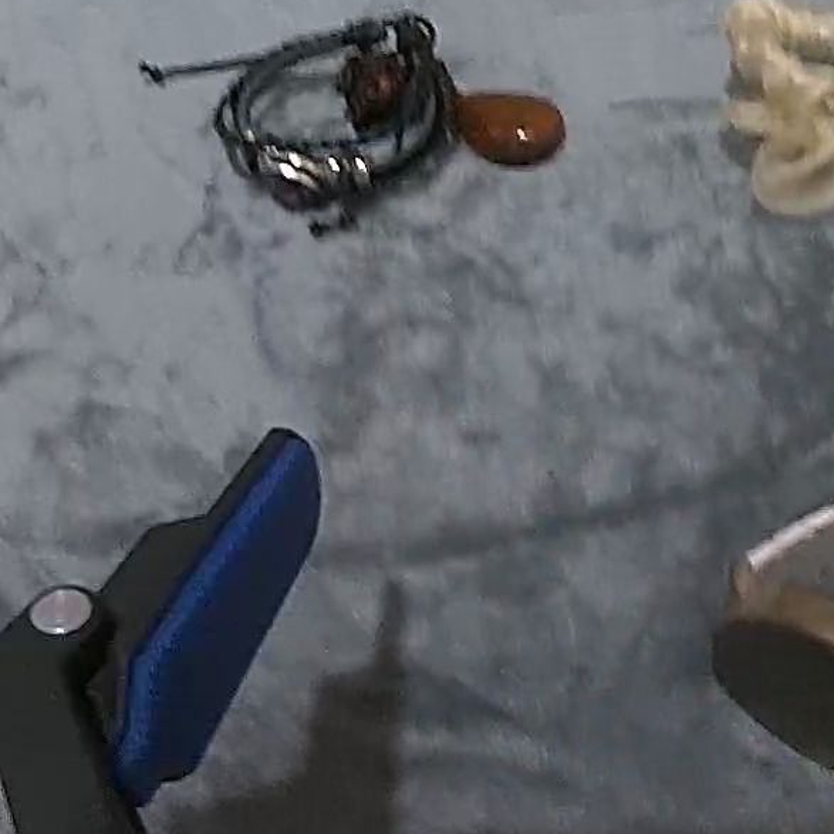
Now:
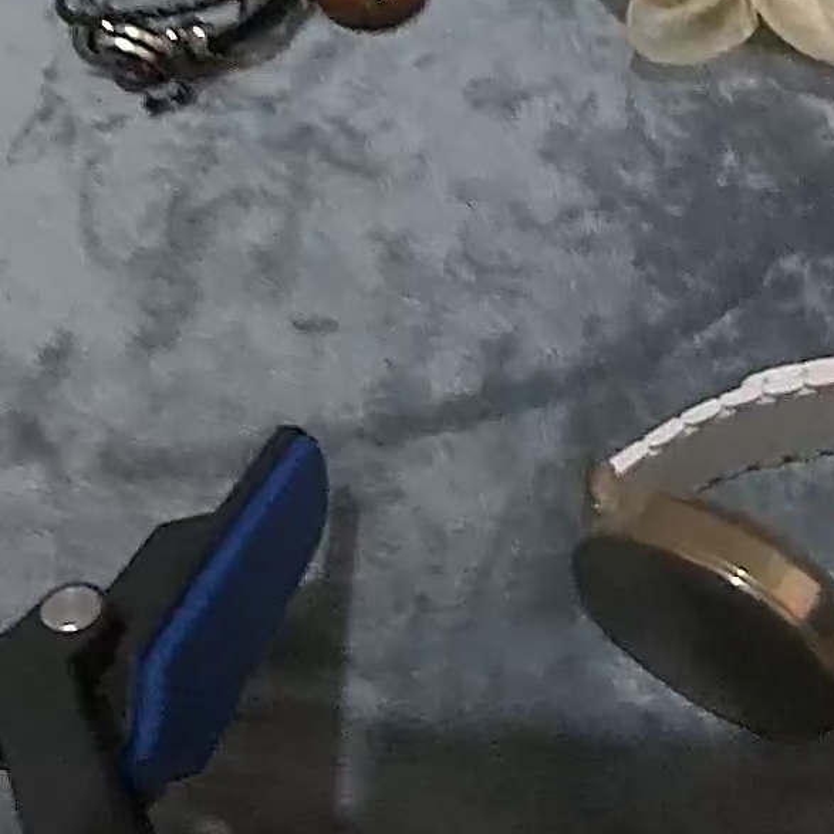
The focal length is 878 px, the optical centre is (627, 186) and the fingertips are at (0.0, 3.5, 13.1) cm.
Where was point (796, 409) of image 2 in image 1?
out of view
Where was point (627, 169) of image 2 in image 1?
[750, 307]
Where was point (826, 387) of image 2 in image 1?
out of view
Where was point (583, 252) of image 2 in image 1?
[714, 379]
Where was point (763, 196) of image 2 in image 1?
out of view
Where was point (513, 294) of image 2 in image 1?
[655, 415]
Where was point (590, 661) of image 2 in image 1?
[719, 721]
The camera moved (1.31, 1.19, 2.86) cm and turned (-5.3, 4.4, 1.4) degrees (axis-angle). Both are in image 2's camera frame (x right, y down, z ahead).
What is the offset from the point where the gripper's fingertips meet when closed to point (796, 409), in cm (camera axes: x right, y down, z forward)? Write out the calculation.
Match in image 1: out of view, so can't triangulate
Estimated depth ≈ 13.0 cm
Right of the camera = (x − centre x) × depth ÷ focal length = (796 − 627) × 13.0 ÷ 878 = 2.5 cm
Down from the camera = (y − centre y) × depth ÷ focal length = (409 − 186) × 13.0 ÷ 878 = 3.3 cm
Offset = (right, down, depth) − fingertips = (2.5, 3.3, 13.0) − (0.0, 3.5, 13.1) = (2.5, -0.2, -0.1) cm
Between the fingers? maybe
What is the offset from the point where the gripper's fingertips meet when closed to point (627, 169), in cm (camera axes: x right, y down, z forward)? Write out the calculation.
Match in image 1: (750, 307)
Lens distortion: small
Corrected for the turn = (750, 307) rotated by (5.3, -4.4, -1.4) degrees = (683, 222)
Parallax in x = 683 − 627 = 56 px
Pixels from centre = 683 − 627 = 56 px
Depth = (focal length × move right − pixels from centre × move ahead) ÷ parallax = (878 × 1.31 − 56 × 2.86) ÷ 56 = (1150.18 − 160.16) ÷ 56 = 990.02 ÷ 56 = 17.7 cm
Right of the camera = (x − centre x) × depth ÷ focal length = (627 − 627) × 17.7 ÷ 878 = 0.0 cm
Down from the camera = (y − centre y) × depth ÷ focal length = (169 − 186) × 17.7 ÷ 878 = -0.3 cm
Offset = (right, down, depth) − fingertips = (0.0, -0.3, 17.7) − (0.0, 3.5, 13.1) = (0.0, -3.8, 4.6) cm
Between the fingers? no
